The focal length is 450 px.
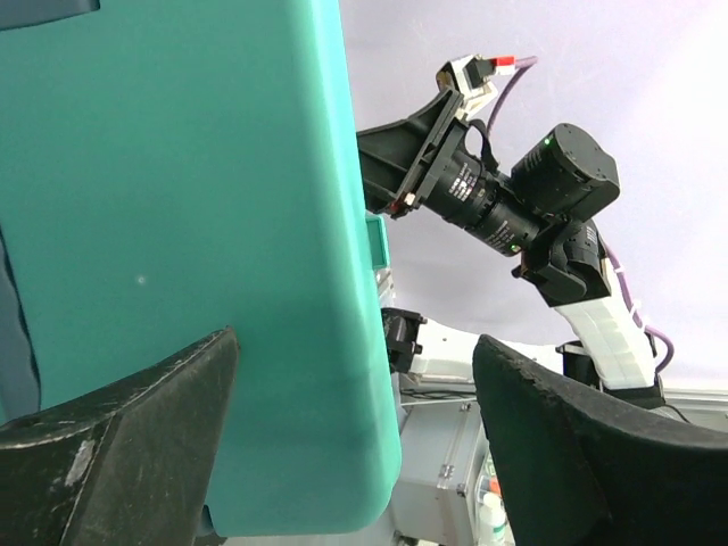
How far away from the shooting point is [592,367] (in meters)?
0.543

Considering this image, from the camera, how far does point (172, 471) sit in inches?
3.76

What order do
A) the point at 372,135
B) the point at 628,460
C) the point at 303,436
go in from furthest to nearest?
the point at 372,135 → the point at 303,436 → the point at 628,460

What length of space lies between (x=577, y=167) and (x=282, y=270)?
0.888 feet

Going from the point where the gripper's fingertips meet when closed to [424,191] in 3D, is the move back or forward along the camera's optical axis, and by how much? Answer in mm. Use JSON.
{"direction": "forward", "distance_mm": 214}

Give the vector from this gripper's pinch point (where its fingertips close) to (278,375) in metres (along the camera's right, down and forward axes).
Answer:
(-0.025, 0.015, 0.002)

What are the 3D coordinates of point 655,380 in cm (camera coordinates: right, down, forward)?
(34.4, 12.0, 50.5)

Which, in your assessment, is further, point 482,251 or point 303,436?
point 482,251

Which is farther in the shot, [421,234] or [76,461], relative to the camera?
[421,234]

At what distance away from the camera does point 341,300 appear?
14.3cm

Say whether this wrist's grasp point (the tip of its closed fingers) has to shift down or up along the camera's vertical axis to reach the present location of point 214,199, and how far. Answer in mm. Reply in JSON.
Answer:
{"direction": "up", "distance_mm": 43}

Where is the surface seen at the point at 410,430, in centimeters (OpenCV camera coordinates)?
(11.4, 32.4, 93.5)

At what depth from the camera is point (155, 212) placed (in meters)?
0.143

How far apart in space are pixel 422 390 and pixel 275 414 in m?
0.853

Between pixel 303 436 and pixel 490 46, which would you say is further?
pixel 490 46

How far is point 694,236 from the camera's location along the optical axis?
27.28 inches

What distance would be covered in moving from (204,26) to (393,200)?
241 millimetres

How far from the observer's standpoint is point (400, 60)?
759mm

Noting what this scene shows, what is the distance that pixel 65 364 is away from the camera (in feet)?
0.520

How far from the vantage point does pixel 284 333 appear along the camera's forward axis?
0.148 metres

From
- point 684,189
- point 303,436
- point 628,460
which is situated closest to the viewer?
point 628,460

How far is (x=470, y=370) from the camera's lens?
0.591m

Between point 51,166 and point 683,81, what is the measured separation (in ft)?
2.572

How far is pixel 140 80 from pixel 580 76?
0.719 metres

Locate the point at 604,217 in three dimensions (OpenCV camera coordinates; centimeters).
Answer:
(41.2, -9.7, 73.3)

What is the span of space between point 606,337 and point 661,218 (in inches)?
14.01

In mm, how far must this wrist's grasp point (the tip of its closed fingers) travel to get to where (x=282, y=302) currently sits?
25
